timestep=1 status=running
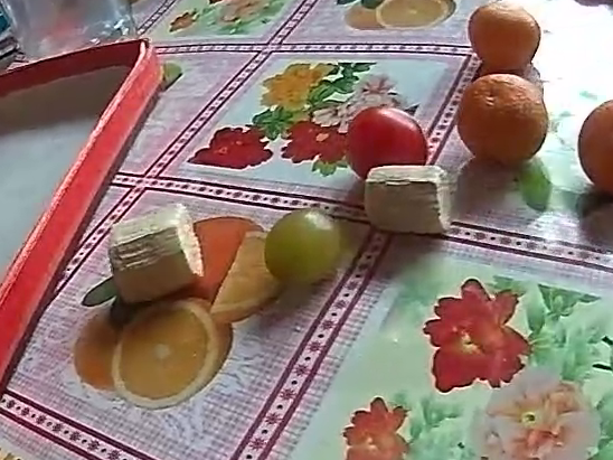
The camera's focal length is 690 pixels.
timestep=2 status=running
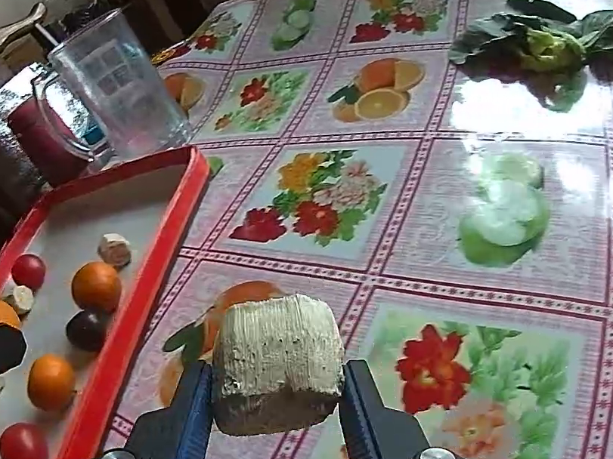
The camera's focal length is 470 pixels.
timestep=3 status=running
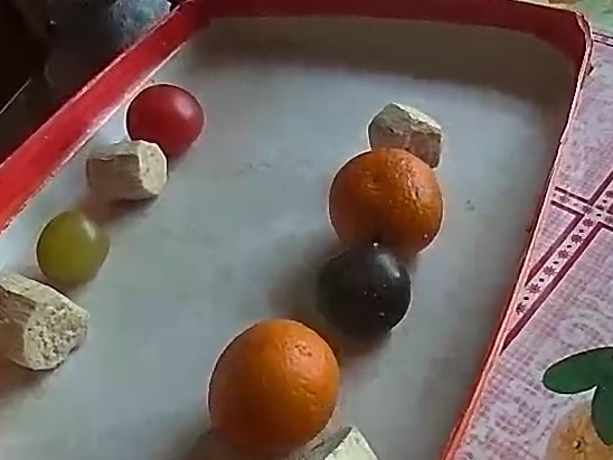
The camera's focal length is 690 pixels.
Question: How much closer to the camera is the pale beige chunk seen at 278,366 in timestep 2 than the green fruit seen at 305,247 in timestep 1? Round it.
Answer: 12cm

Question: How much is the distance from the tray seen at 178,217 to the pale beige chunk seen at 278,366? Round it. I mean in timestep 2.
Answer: 23cm

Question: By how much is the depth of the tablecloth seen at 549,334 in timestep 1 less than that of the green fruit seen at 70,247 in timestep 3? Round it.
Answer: 5cm

